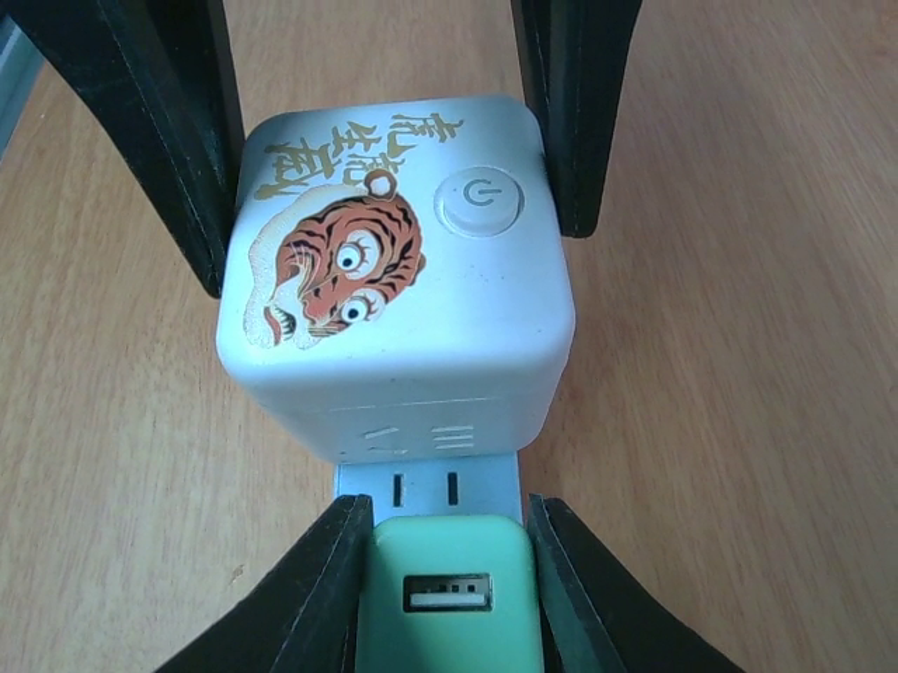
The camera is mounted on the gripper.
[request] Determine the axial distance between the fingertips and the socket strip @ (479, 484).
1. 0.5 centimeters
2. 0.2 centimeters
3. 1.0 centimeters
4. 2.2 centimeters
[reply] 4
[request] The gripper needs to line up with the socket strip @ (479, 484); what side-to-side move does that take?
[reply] 0.7 centimeters right
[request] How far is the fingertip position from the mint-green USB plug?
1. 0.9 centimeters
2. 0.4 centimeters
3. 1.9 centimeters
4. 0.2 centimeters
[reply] 3
